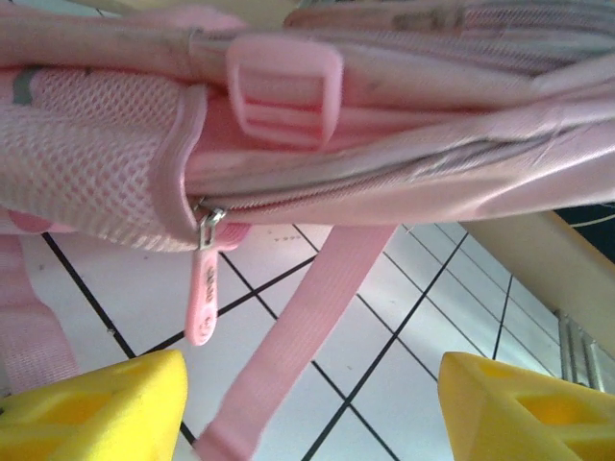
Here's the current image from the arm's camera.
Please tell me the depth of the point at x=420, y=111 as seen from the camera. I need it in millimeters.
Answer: 87 mm
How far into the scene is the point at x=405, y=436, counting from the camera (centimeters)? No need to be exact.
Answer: 27 cm
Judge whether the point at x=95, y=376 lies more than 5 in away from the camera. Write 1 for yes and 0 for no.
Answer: 0
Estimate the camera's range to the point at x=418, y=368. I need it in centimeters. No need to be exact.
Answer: 33 cm
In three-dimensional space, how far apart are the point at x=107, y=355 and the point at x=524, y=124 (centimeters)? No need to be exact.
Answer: 20 cm
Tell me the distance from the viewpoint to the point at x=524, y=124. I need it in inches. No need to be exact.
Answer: 3 in
